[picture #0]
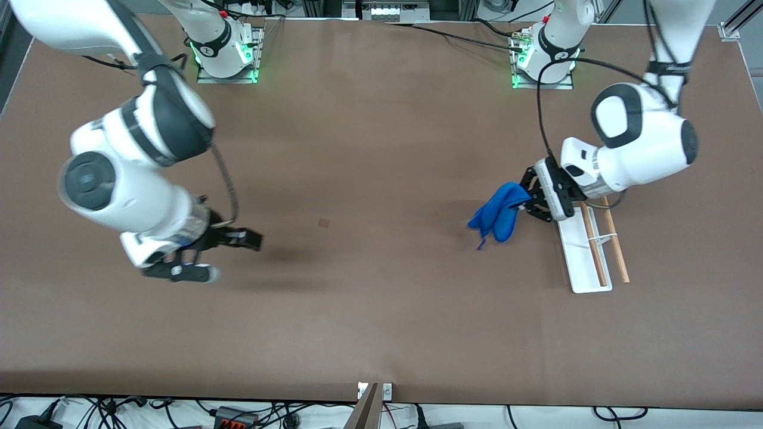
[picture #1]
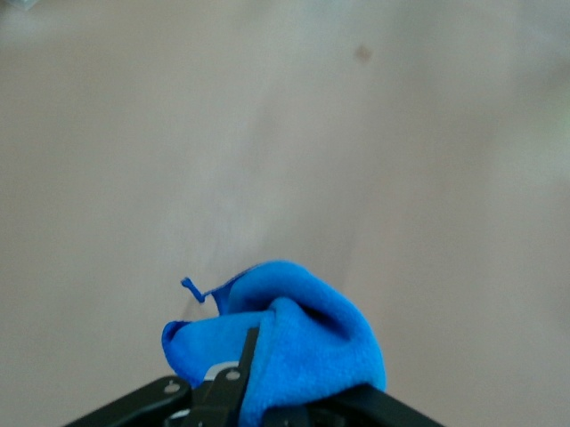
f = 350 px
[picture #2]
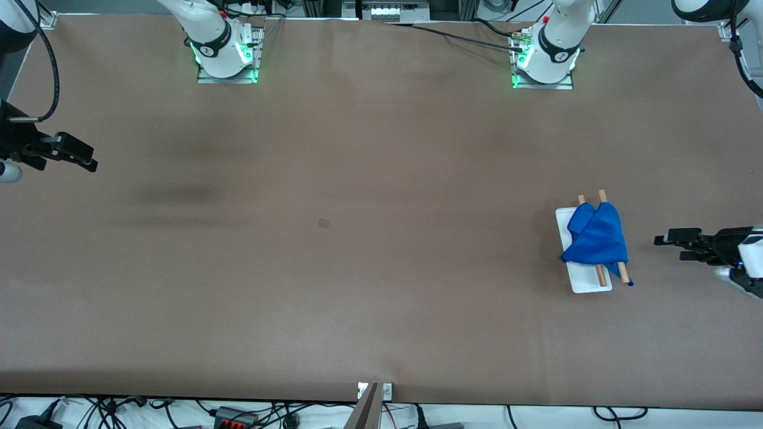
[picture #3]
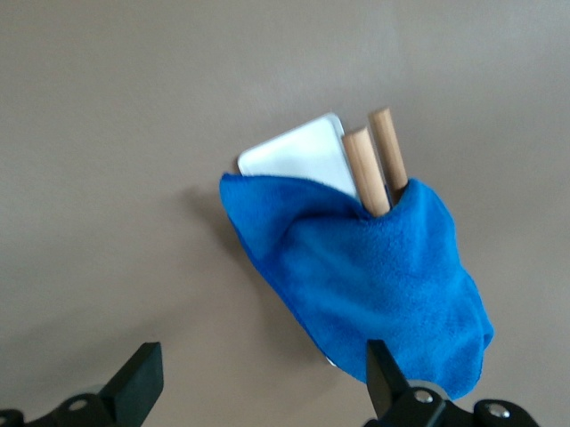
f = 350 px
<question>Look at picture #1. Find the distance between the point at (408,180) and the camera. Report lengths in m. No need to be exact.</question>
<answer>Roughly 0.47 metres.</answer>
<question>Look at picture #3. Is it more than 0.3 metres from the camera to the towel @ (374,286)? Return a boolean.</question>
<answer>False</answer>
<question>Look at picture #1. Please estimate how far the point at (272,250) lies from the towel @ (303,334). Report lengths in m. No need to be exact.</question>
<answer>approx 0.26 metres</answer>
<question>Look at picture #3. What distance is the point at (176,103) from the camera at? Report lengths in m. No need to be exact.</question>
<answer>I'd say 0.27 metres.</answer>
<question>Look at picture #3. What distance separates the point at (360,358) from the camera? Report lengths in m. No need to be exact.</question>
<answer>That's 0.24 metres.</answer>
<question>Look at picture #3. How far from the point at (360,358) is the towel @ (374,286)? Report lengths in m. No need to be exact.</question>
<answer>Looks like 0.07 metres.</answer>
